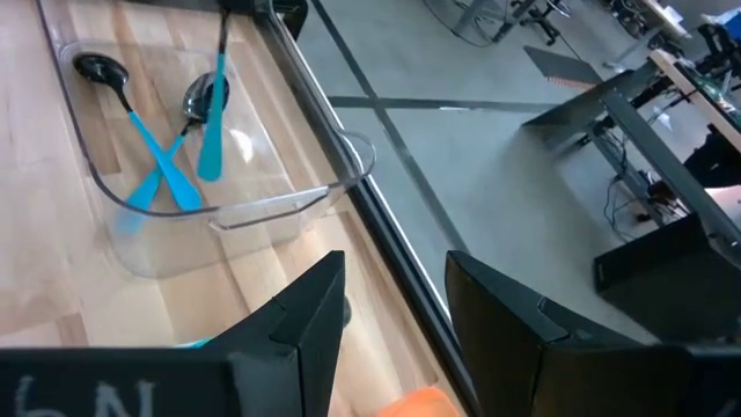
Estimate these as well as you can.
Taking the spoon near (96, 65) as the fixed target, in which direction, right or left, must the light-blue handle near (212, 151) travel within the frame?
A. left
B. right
A.
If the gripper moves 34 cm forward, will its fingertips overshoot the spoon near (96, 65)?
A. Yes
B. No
A.
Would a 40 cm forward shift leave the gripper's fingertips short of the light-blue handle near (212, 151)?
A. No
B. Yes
A.
